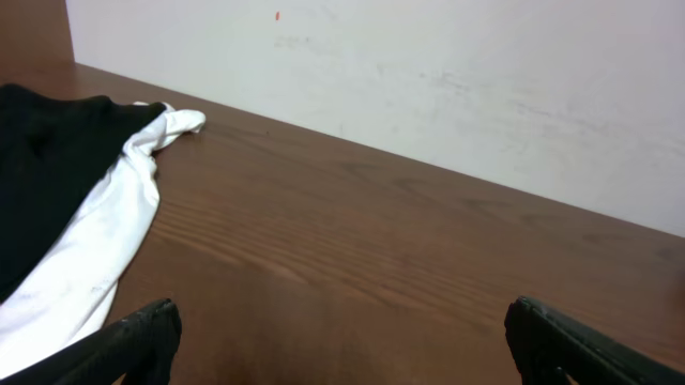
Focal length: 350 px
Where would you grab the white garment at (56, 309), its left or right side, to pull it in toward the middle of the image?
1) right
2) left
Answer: 1
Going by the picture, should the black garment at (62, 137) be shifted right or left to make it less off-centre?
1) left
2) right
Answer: 2
